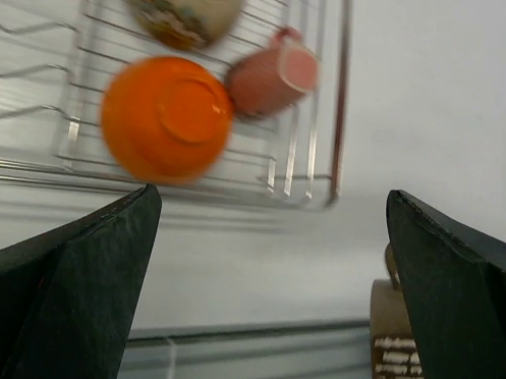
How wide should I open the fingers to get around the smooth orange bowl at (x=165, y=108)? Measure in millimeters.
Something like 103 millimeters.

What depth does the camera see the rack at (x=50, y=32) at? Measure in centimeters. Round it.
The depth is 34 centimeters.

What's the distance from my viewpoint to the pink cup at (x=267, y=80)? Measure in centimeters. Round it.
Roughly 34 centimeters.

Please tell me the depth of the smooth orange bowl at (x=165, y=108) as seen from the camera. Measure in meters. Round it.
Approximately 0.31 meters.

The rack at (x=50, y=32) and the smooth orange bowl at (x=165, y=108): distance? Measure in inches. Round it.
Straight line: 5 inches.

